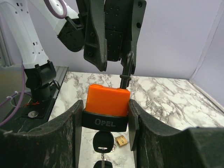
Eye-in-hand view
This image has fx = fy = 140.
Set the gripper width for the small brass lock at <121, 140>: how wide is it? Round it.
0.03m
